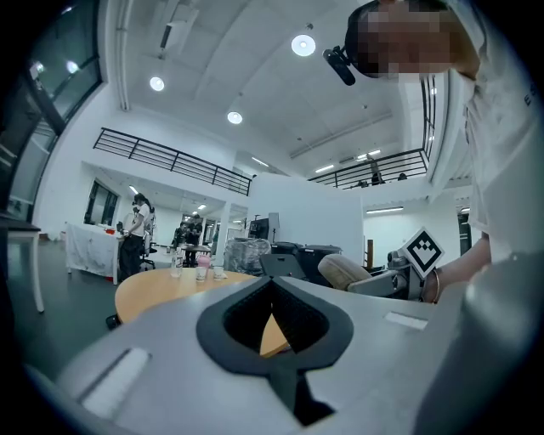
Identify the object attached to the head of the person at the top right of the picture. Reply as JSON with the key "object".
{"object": "head-mounted camera or lamp"}

What's the camera depth reading for pixel (319, 101), in metres? Digits only.
3.69

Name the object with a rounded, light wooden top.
a table

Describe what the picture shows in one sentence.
A fisheye view from a gripper shows a large white room with a railed upper level, a wooden table holding a few small items, a person in a white top close by on the right, and other people in the background.

what depth is the table seen at (161, 289) at
Answer in metres. Digits only.
0.48

